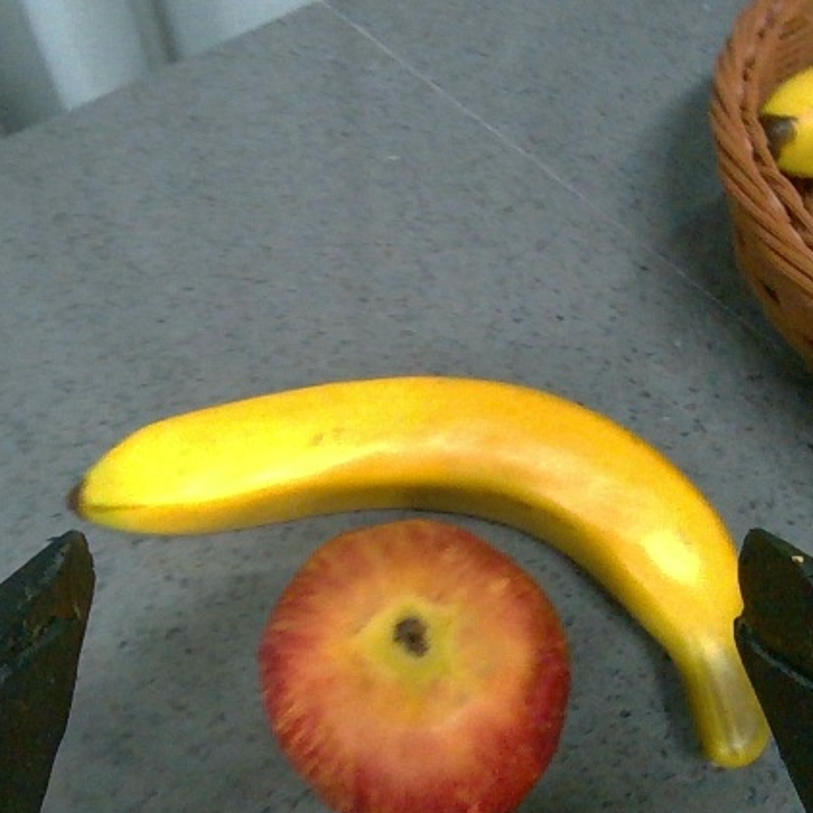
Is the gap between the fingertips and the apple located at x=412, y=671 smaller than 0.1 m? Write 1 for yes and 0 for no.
1
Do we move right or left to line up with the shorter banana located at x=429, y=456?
Right.
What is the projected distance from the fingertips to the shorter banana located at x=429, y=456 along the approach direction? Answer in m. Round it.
Approx. 0.09 m.
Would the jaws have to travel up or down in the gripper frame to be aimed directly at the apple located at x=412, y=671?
Down.
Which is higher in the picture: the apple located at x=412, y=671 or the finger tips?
The finger tips.
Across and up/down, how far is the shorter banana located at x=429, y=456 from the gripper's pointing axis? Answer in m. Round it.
Right by 0.02 m / down by 0.05 m.
